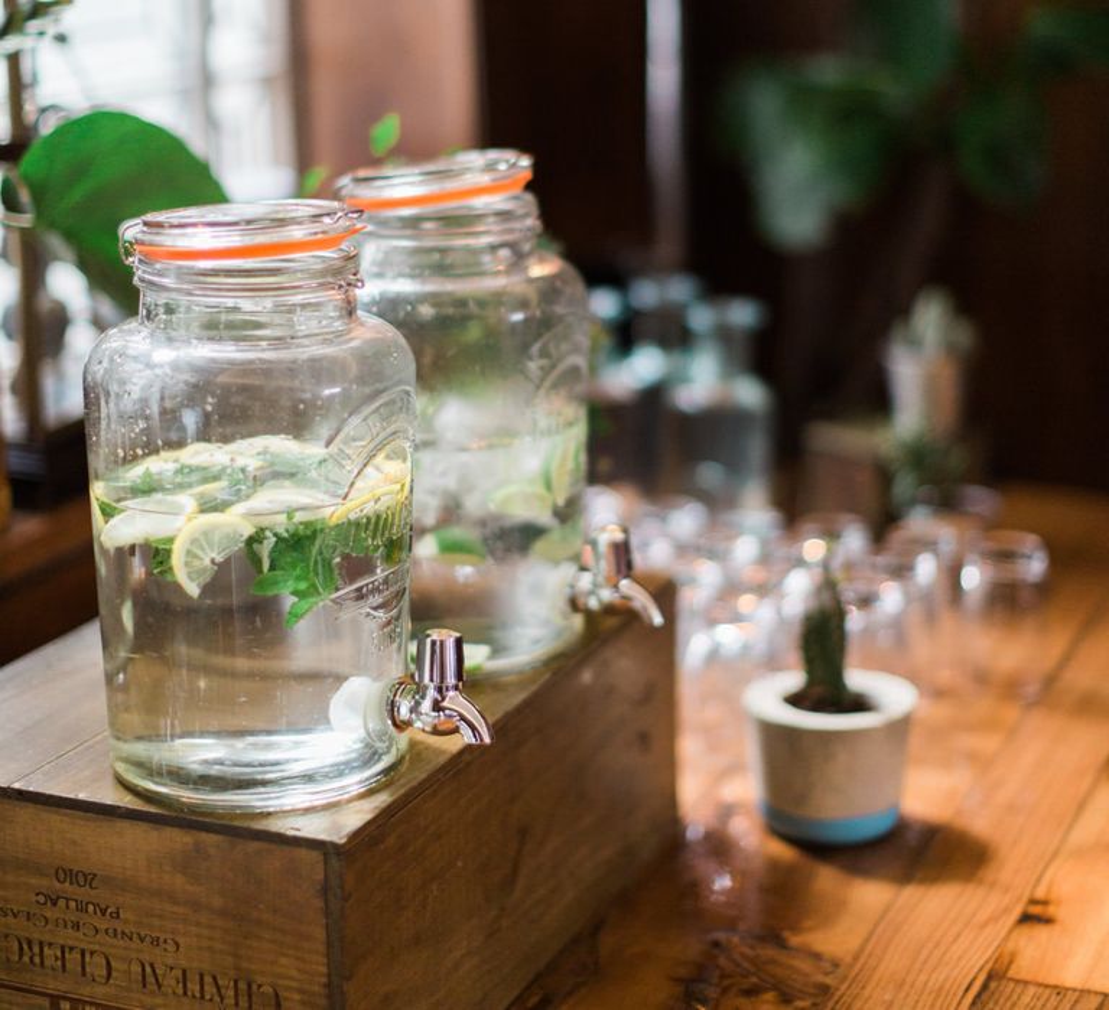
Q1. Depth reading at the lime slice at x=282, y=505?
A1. 4.4 feet

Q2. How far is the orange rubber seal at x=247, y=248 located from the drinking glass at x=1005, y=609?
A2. 3.0 feet

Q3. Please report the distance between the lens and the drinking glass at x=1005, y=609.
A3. 6.8 feet

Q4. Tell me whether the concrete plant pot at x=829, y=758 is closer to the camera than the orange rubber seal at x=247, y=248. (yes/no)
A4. no

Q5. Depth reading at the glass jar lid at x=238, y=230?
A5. 4.4 feet

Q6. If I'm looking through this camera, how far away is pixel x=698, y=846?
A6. 5.7 feet

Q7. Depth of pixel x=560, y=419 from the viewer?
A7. 5.2 feet

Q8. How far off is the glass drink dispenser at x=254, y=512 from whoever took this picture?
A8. 4.3 feet

